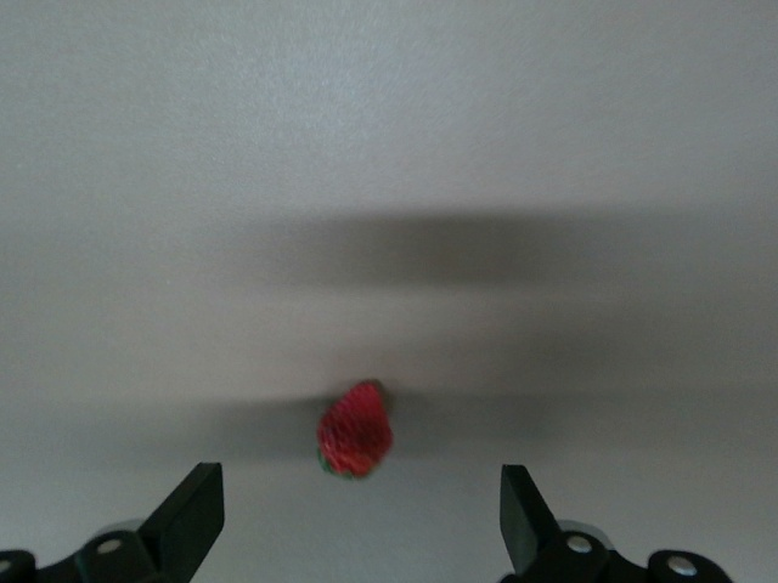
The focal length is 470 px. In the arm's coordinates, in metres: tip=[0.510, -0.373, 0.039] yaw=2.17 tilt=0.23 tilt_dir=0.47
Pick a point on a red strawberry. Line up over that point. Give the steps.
Red strawberry: pixel (355, 431)
Spot straight below the gripper: (368, 430)
Error right in the image ≈ -0.006 m
Error up in the image ≈ 0.000 m
Image right, in the arm's axes = (cos(yaw), sin(yaw)) = (cos(2.17), sin(2.17)) = (-0.564, 0.826)
Image up, in the arm's axes = (-sin(yaw), cos(yaw)) = (-0.826, -0.564)
Move = error right · image right + error up · image up = -0.006 · (-0.564, 0.826) + 0.000 · (-0.826, -0.564) = (0.003, -0.005) m
New position = tip + move = (0.510, -0.373) + (0.003, -0.005) = (0.513, -0.378) m
Distance to move = √(0.003² + (-0.005)²) = 0.006 m
Lined up to begin with (within 0.02 m)? 0.006 < 0.02, so yes
